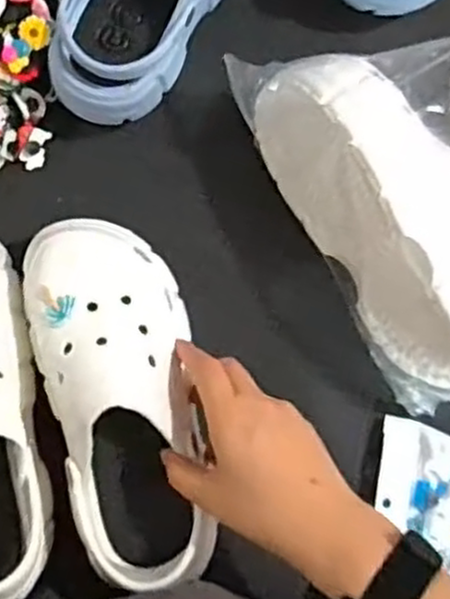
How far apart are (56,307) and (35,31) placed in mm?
207

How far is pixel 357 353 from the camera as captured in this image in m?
0.596

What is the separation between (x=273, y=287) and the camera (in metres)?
0.587

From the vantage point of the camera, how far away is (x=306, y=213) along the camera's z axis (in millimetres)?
563

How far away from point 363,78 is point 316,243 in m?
0.131

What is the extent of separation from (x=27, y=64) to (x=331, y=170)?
0.776ft

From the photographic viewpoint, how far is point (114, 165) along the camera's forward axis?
56.9 cm

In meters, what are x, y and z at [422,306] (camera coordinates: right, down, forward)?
(0.128, 0.000, 0.510)

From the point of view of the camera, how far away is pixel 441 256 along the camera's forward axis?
50.9cm

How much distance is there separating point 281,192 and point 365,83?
0.111 meters

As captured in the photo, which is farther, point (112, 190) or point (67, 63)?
point (112, 190)

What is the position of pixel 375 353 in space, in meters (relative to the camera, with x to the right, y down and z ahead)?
(0.111, 0.035, 0.587)

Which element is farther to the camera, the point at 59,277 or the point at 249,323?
the point at 249,323

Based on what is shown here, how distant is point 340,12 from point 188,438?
1.241 ft

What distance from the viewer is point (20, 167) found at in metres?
0.569

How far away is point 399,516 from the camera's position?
59.4cm

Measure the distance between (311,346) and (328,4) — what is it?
29.3 centimetres

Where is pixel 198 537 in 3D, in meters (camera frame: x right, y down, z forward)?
(-0.019, 0.144, 0.498)

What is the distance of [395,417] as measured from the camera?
1.956 ft

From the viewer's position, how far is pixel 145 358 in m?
0.495

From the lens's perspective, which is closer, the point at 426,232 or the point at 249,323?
the point at 426,232
